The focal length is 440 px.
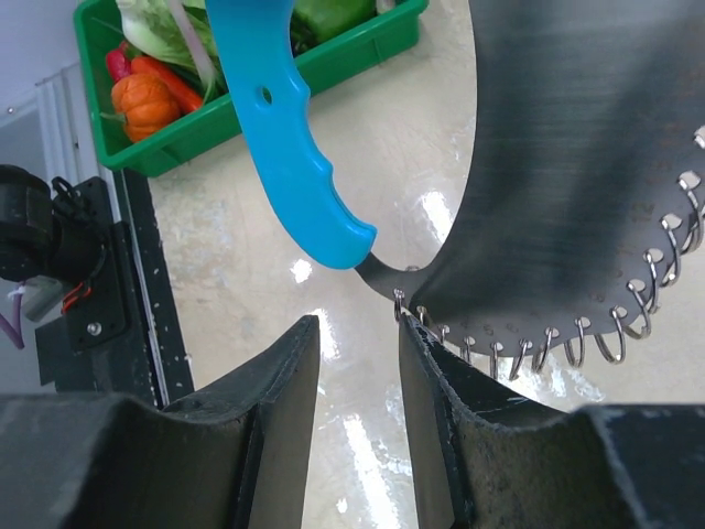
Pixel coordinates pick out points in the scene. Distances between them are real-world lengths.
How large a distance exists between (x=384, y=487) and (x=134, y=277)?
33.8 cm

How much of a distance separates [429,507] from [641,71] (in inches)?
3.72

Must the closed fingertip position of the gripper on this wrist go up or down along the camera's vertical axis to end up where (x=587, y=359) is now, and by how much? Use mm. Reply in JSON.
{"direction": "down", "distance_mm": 53}

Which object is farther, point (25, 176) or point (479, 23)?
point (25, 176)

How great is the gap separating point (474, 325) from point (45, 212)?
1.355ft

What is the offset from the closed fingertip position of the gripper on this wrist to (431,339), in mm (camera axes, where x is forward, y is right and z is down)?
(-32, 20, 1)

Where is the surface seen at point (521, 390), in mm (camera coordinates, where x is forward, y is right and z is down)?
(350, 130, 97)

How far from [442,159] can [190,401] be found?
383 millimetres

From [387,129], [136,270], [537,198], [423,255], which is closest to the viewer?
[537,198]

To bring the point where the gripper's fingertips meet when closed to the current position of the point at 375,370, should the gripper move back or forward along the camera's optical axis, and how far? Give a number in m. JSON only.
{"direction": "forward", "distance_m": 0.233}

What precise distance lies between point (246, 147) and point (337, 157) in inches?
4.34

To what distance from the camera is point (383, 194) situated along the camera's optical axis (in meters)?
0.425

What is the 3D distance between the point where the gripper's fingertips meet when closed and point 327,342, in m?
0.257

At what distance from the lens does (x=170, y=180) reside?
49.6cm

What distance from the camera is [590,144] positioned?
9.4 centimetres

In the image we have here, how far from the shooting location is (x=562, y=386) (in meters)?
0.343

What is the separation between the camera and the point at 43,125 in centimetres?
56.8

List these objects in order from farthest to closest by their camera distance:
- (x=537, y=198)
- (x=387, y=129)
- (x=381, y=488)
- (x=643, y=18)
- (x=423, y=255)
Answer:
(x=387, y=129) > (x=423, y=255) > (x=381, y=488) > (x=537, y=198) > (x=643, y=18)

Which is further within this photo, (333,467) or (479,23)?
(333,467)

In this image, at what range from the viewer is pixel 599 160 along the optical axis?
0.095 metres

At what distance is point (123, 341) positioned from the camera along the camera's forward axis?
44.8 centimetres

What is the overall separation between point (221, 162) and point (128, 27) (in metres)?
0.183

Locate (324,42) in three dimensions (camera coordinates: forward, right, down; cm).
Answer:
(43.2, -3.7, -22.9)

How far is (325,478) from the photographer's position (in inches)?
14.55

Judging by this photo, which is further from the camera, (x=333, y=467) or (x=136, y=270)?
(x=136, y=270)

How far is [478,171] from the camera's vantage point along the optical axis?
0.108 meters

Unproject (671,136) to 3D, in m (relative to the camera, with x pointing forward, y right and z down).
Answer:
(0.087, 0.063, -0.027)
